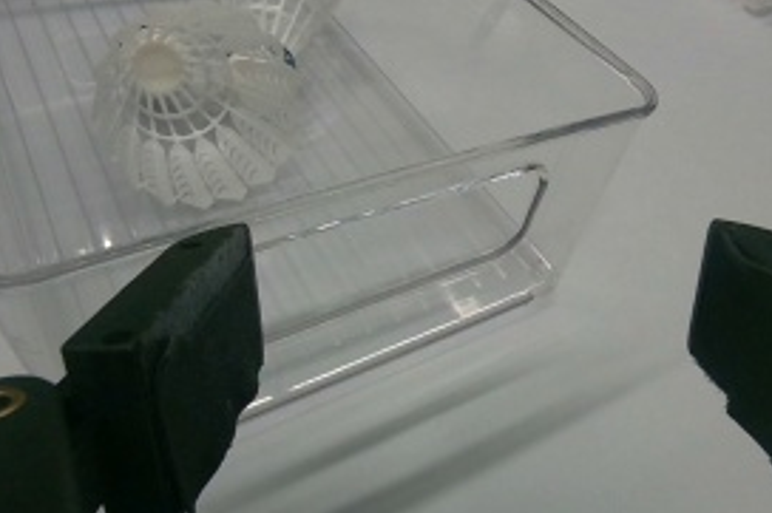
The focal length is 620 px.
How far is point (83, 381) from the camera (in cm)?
7.0
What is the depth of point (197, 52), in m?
0.221
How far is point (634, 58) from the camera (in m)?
0.337
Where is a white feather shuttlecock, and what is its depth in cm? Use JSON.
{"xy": [197, 148], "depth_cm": 22.7}
